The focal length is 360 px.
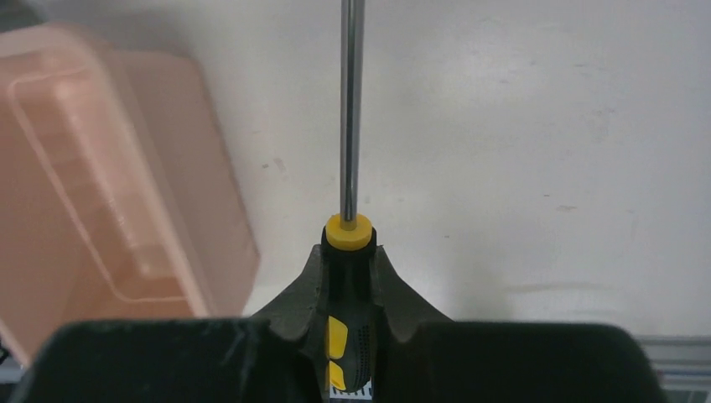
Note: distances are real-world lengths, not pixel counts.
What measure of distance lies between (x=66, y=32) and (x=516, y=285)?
0.440 metres

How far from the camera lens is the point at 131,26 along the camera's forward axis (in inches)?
13.00

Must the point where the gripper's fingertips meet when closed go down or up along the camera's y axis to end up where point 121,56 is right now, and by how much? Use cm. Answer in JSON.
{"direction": "up", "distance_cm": 11.1}

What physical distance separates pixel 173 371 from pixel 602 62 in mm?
373

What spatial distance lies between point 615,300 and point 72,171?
0.611 m

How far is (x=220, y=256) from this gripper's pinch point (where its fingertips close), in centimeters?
21.5

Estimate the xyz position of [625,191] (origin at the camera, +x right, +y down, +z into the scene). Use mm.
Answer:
(257, -12, 342)

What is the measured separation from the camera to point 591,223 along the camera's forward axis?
1.181 feet

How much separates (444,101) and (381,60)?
2.64 inches

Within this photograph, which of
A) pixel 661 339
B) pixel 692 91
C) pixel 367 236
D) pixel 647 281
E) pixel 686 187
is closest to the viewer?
pixel 367 236

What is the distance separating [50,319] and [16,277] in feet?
0.179

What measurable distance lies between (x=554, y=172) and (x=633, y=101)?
0.277 ft

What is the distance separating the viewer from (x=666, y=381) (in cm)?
42.5

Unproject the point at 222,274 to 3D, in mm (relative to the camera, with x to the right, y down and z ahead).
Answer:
(-119, 62, 322)

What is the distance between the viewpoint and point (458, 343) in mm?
32

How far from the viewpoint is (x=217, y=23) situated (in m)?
0.321

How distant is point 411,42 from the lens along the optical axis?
310 mm

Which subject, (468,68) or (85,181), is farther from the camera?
(85,181)

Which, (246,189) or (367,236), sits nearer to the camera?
(367,236)

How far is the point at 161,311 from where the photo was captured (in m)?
0.400

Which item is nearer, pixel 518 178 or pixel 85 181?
pixel 518 178

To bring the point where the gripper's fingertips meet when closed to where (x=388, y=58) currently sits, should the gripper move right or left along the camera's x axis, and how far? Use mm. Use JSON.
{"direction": "right", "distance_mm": 30}

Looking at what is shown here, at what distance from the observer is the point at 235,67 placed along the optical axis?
33.5cm

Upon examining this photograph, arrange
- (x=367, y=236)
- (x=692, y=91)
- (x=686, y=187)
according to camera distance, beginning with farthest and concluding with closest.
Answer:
1. (x=686, y=187)
2. (x=692, y=91)
3. (x=367, y=236)

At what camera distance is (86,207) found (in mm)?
403

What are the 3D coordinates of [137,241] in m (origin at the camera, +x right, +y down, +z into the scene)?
(-0.267, 0.044, 0.438)

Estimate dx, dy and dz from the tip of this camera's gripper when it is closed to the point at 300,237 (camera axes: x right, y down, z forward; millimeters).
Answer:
(-61, 18, 257)
